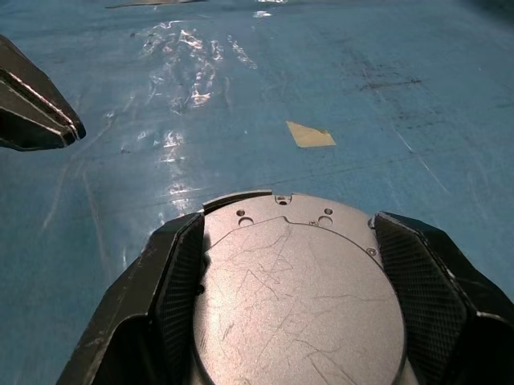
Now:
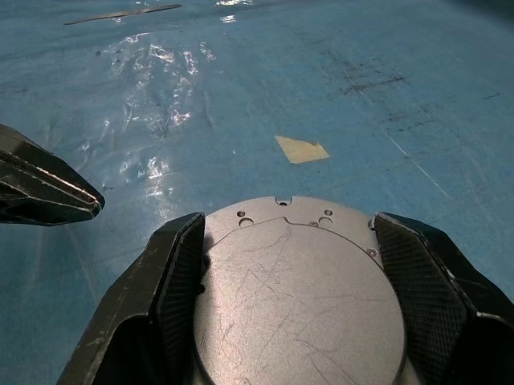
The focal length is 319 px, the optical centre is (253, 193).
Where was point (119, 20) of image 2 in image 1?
[155, 7]
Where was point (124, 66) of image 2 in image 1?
[154, 48]
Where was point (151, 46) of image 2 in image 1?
[182, 33]
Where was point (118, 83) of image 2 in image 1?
[147, 63]
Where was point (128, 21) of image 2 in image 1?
[164, 9]
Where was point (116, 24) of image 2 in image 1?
[152, 11]
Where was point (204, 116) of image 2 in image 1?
[222, 98]
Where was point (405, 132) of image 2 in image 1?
[413, 130]
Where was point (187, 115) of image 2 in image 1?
[206, 95]
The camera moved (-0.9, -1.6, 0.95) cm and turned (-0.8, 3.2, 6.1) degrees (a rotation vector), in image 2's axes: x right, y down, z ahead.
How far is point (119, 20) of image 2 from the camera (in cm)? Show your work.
Same point in image 1: (155, 7)
Lens distortion: small
Corrected for the turn = (155, 7) rotated by (0.8, -3.2, -6.1) degrees = (114, 10)
Shift in y = 10 − 20 = -10 px
Pixels from centre = 10 − 193 = -183 px
Depth = (focal length × move down − pixels from centre × move ahead) / shift = (319 × (-1.6) − (-183) × 0.95) / (-10) = (-510.4 − (-173.85)) / (-10) = -336.55 / (-10) = 33.7 cm
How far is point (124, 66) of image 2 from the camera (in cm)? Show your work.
Same point in image 1: (154, 48)
Lens distortion: small
Corrected for the turn = (154, 48) rotated by (0.8, -3.2, -6.1) degrees = (118, 52)
Shift in y = 52 − 66 = -14 px
Pixels from centre = 52 − 193 = -141 px
Depth = (focal length × move down − pixels from centre × move ahead) / shift = (319 × (-1.6) − (-141) × 0.95) / (-14) = (-510.4 − (-133.95)) / (-14) = -376.45 / (-14) = 26.9 cm
